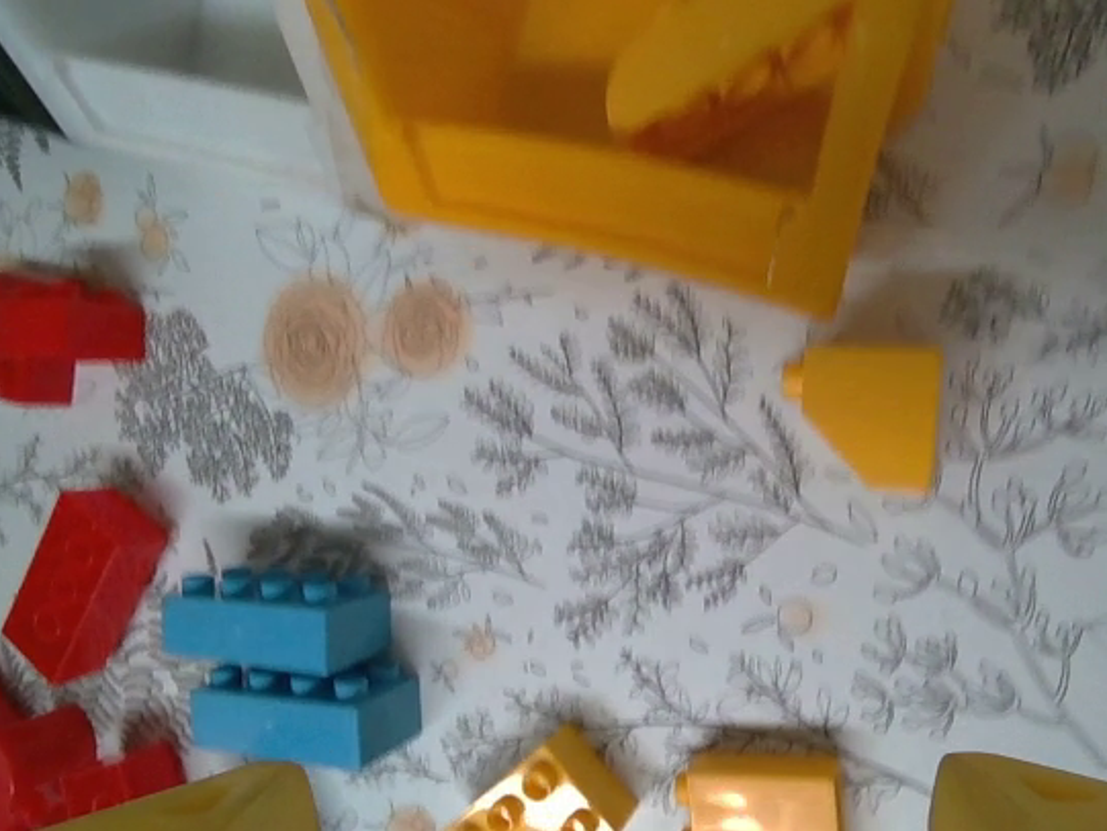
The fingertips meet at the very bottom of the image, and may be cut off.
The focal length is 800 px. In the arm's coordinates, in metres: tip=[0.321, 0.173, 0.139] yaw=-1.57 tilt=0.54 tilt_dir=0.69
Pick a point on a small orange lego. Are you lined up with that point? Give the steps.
Small orange lego: pixel (764, 829)
Spot straight below the gripper: (789, 606)
Offset right in the image ~ -0.005 m
Offset up in the image ~ -0.056 m
Image right, in the arm's axes = (cos(yaw), sin(yaw)) = (cos(-1.57), sin(-1.57)) = (0.001, -1.000)
Image up, in the arm's axes = (-sin(yaw), cos(yaw)) = (1.000, 0.001)
Move = offset right * image right + offset up * image up = -0.005 * (0.001, -1.000) + (-0.056) * (1.000, 0.001) = (-0.056, 0.005) m
New position = tip + move = (0.321, 0.173) + (-0.056, 0.005) = (0.265, 0.178) m
Length of the move = sqrt((-0.056)**2 + 0.005**2) = 0.056 m
Lined up (within 0.02 m)? 0.056 >= 0.02, so no
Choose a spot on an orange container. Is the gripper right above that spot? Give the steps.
Orange container: pixel (473, 97)
Spot straight below the gripper: (789, 606)
Offset right in the image ~ -0.077 m
Offset up in the image ~ 0.137 m
Image right, in the arm's axes = (cos(yaw), sin(yaw)) = (cos(-1.57), sin(-1.57)) = (0.001, -1.000)
Image up, in the arm's axes = (-sin(yaw), cos(yaw)) = (1.000, 0.001)
Move = offset right * image right + offset up * image up = -0.077 * (0.001, -1.000) + 0.137 * (1.000, 0.001) = (0.137, 0.077) m
New position = tip + move = (0.321, 0.173) + (0.137, 0.077) = (0.458, 0.250) m
Length of the move = sqrt(0.137**2 + 0.077**2) = 0.157 m
Lined up (within 0.02 m)? 0.157 >= 0.02, so no
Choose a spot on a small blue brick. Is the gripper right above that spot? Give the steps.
Small blue brick: pixel (314, 625)
Spot straight below the gripper: (789, 606)
Offset right in the image ~ -0.129 m
Offset up in the image ~ -0.006 m
Image right, in the arm's axes = (cos(yaw), sin(yaw)) = (cos(-1.57), sin(-1.57)) = (0.001, -1.000)
Image up, in the arm's axes = (-sin(yaw), cos(yaw)) = (1.000, 0.001)
Move = offset right * image right + offset up * image up = -0.129 * (0.001, -1.000) + (-0.006) * (1.000, 0.001) = (-0.006, 0.129) m
New position = tip + move = (0.321, 0.173) + (-0.006, 0.129) = (0.315, 0.302) m
Length of the move = sqrt((-0.006)**2 + 0.129**2) = 0.129 m
Lined up (within 0.02 m)? 0.129 >= 0.02, so no
